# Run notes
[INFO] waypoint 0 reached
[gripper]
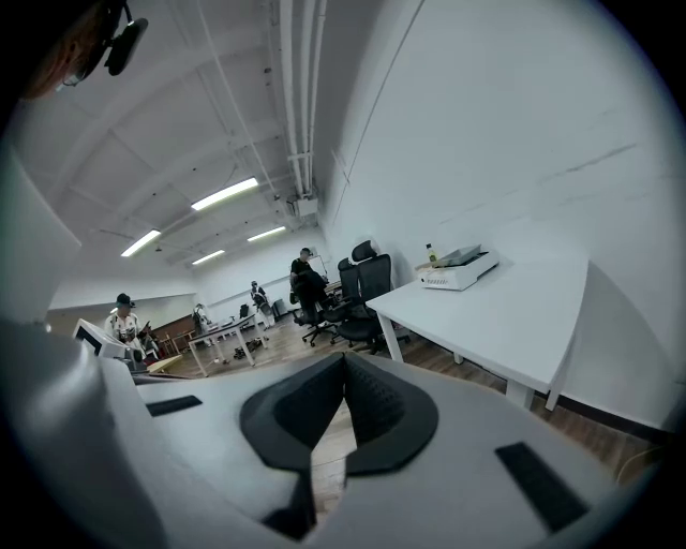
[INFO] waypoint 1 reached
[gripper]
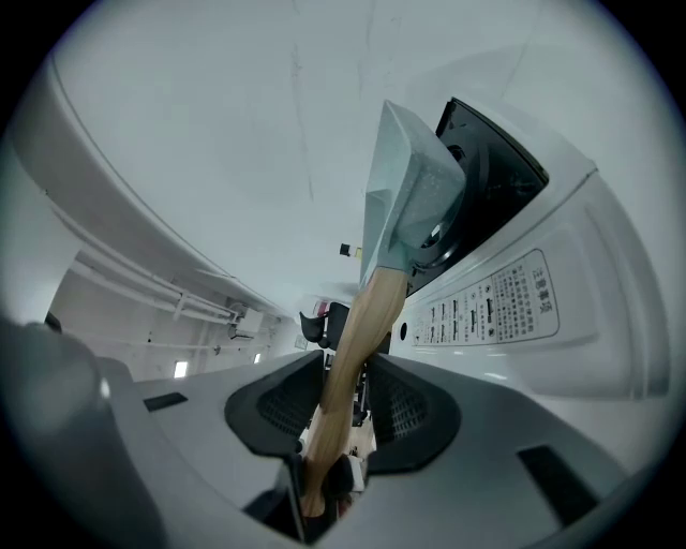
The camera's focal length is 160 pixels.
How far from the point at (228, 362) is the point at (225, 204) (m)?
Roughly 4.77 m in a straight line.
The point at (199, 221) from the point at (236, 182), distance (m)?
That's roughly 0.49 m.
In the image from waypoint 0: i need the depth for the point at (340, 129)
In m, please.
Around 1.63 m.
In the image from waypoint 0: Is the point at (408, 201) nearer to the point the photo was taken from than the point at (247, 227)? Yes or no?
Yes
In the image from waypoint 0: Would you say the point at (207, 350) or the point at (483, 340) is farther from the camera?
The point at (207, 350) is deeper.
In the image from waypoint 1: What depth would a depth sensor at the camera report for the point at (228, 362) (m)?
It's roughly 3.42 m from the lens.
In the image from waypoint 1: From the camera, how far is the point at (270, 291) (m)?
The point at (270, 291) sits about 1.79 m away.
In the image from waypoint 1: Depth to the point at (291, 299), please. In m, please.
About 2.01 m from the camera.
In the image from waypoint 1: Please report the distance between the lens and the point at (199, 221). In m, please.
I'd estimate 0.65 m.
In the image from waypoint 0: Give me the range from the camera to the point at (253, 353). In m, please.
That's 3.02 m.
